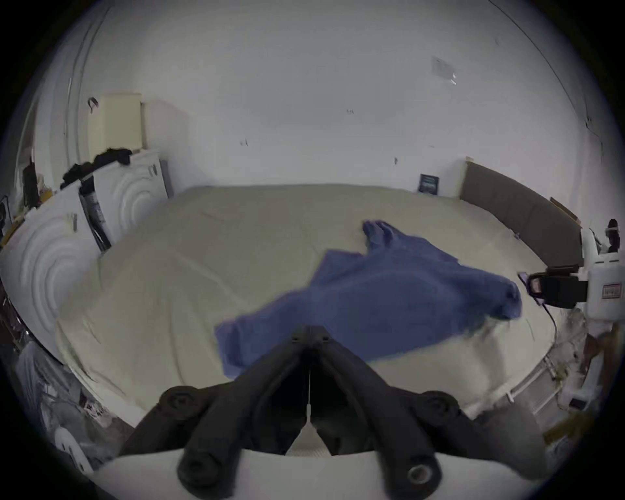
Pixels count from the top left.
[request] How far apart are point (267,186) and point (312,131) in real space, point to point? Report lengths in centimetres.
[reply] 42.8 centimetres.
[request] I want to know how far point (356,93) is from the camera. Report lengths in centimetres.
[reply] 80.6 centimetres.
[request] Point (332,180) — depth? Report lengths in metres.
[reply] 1.122 metres.
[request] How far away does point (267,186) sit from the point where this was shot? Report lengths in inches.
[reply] 40.1 inches.
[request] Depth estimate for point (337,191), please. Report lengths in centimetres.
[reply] 92.3 centimetres.
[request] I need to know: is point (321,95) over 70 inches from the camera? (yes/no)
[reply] No.
